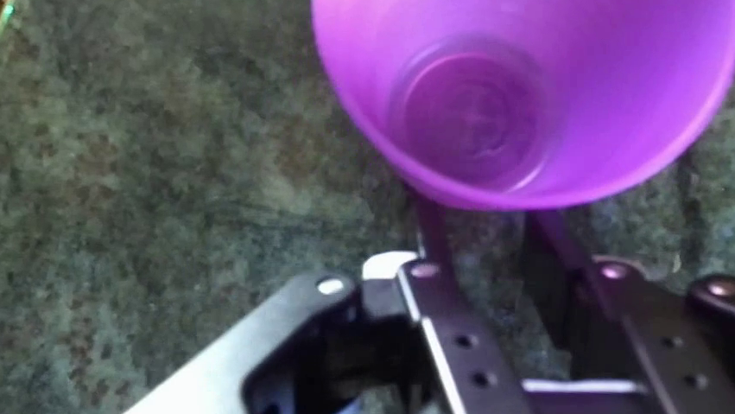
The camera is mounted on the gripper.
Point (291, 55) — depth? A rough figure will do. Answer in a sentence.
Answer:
It's 20 cm away.
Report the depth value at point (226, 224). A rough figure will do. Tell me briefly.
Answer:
Somewhere near 19 cm.
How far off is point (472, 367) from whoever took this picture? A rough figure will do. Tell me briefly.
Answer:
Estimated at 9 cm.
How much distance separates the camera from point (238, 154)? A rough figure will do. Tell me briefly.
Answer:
Around 20 cm.
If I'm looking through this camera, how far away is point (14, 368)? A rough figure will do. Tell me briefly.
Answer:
19 cm or so.
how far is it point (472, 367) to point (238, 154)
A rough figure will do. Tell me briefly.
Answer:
Close to 12 cm.
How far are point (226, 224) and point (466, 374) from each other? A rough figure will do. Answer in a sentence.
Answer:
My estimate is 12 cm.
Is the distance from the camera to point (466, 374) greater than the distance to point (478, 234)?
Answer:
no
